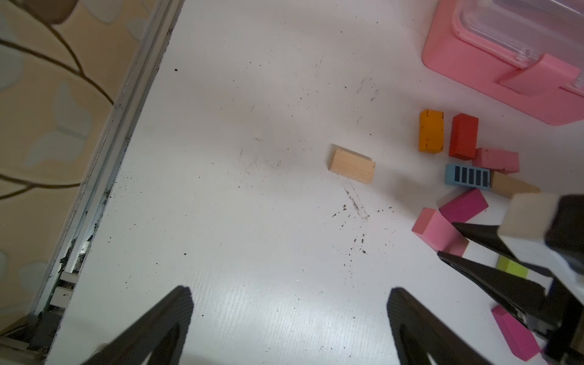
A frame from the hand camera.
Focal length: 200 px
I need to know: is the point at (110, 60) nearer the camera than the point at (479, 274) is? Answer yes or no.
no
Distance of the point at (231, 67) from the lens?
29.9cm
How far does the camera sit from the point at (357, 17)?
32.4cm
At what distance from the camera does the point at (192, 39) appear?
30.0cm
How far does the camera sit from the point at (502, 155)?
29.6cm
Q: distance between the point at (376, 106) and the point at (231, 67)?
22.3cm
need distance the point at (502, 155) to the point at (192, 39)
48.2cm
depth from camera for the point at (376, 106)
30.7cm
